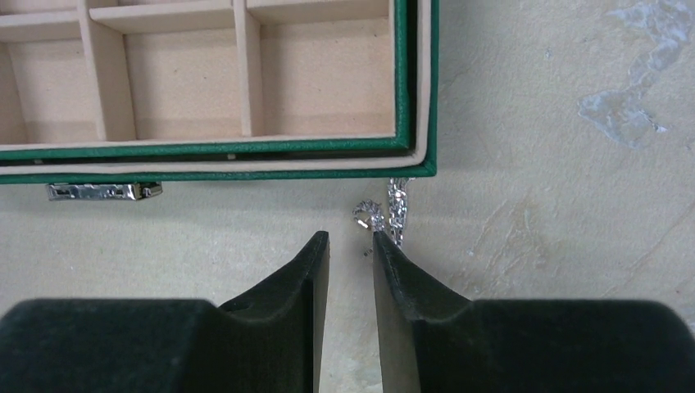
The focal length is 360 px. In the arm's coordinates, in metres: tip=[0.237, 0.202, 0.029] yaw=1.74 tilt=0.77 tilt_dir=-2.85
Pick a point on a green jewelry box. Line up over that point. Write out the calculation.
Green jewelry box: pixel (283, 29)
Where the gripper would land: (356, 228)
Gap right in the picture: about -0.019 m
Gap up in the picture: about 0.076 m
Picture right, in the arm's axes = (cos(yaw), sin(yaw)) = (cos(1.74), sin(1.74)) = (-0.168, 0.986)
Picture up, in the arm's axes = (-sin(yaw), cos(yaw)) = (-0.986, -0.168)
Move = gap right * picture right + gap up * picture up = -0.019 * (-0.168, 0.986) + 0.076 * (-0.986, -0.168) = (-0.072, -0.032) m
Target = tip + move = (0.237, 0.202) + (-0.072, -0.032) = (0.165, 0.170) m
Distance to move = sqrt((-0.072)^2 + (-0.032)^2) = 0.079 m
Lined up before moving (within 0.02 m)? 0.079 >= 0.02, so no
